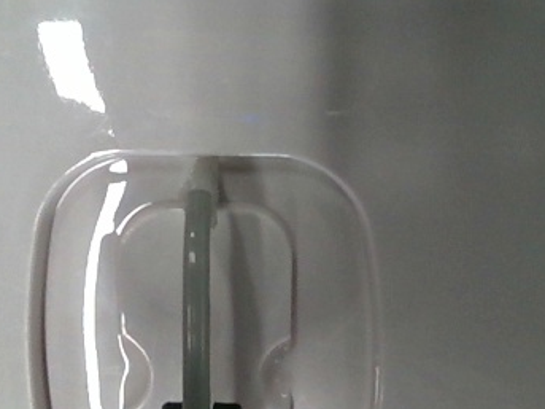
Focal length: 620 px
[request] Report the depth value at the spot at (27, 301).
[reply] Relative to the camera, the spot at (27, 301) sits at a depth of 6.6 inches.
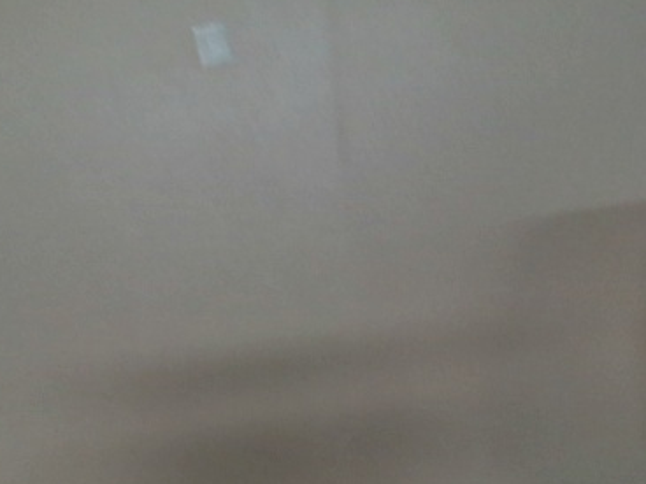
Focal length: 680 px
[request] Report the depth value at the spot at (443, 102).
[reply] Relative to the camera, the spot at (443, 102) sits at a depth of 21.6 inches.
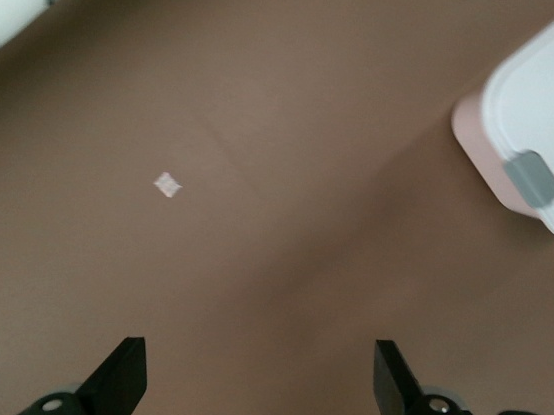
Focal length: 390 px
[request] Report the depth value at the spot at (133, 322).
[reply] Relative to the camera, the spot at (133, 322) sits at a depth of 21.1 inches.
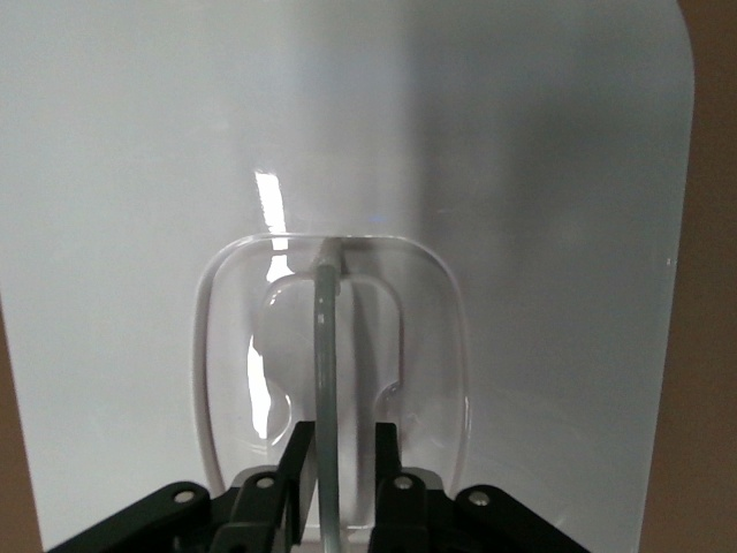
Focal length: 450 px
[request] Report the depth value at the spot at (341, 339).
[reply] Relative to the camera, the spot at (341, 339) sits at a depth of 6.1 inches.
